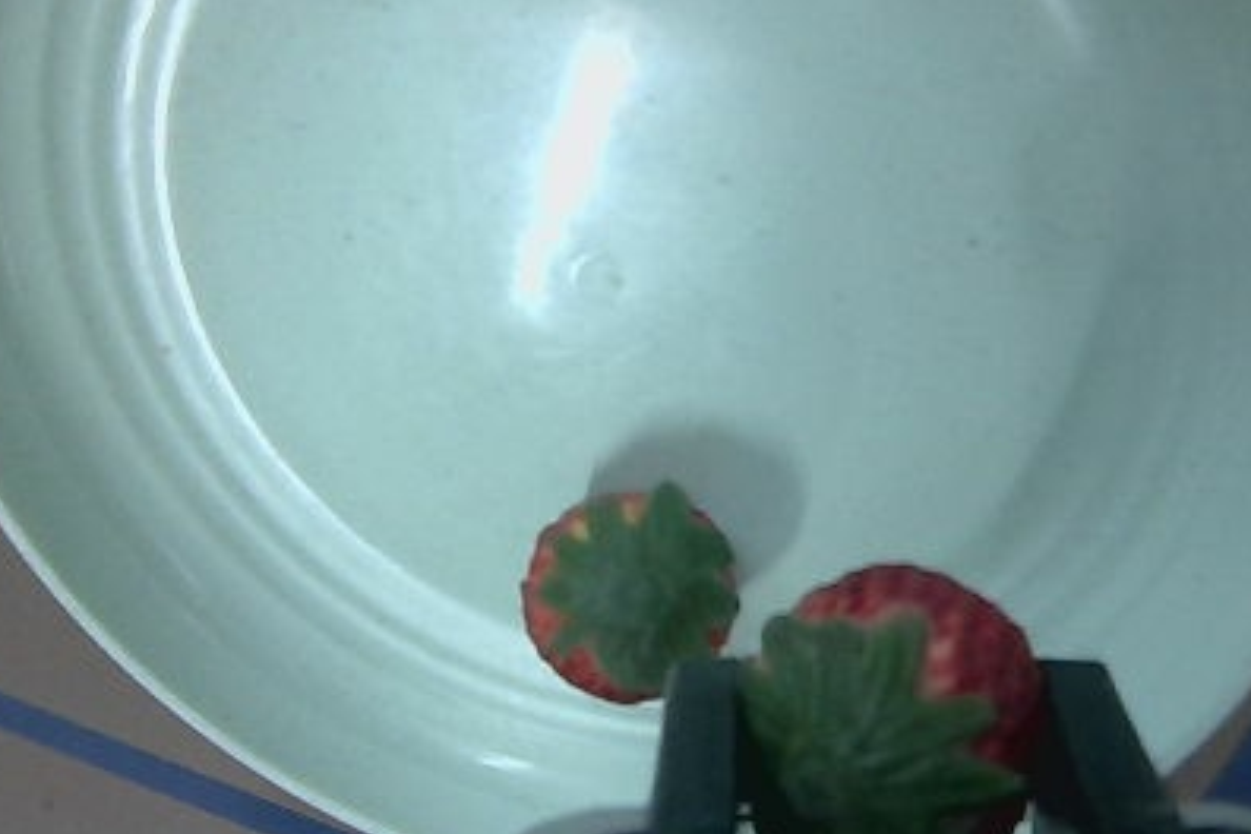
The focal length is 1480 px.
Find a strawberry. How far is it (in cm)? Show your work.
Pixel: (630, 567)
Endpoints: (544, 652), (712, 529)
Apparent span = √((712 - 544)² + (652 - 529)²) = 208 px
True span ≈ 2.9 cm
Depth = focal length · true span / apparent span = 1480 · 2.9 / 208 = 20.6 cm
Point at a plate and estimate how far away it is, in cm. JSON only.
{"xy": [462, 83], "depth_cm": 19.7}
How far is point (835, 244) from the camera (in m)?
0.199
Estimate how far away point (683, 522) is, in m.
0.210
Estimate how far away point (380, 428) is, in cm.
22.5
